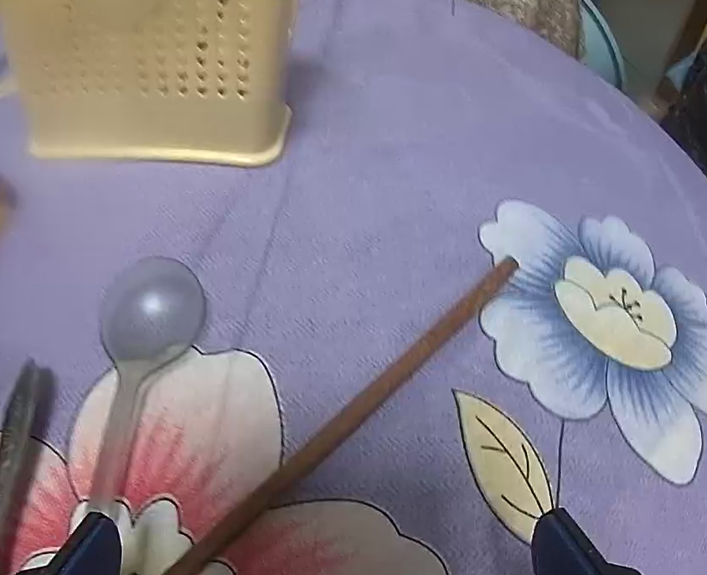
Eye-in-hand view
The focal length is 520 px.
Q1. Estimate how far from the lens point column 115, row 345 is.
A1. It's 159 mm away.

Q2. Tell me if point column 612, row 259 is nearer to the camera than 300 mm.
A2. yes

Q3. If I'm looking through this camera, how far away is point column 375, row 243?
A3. I'd say 209 mm.

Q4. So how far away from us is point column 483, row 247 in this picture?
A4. Looks like 218 mm.

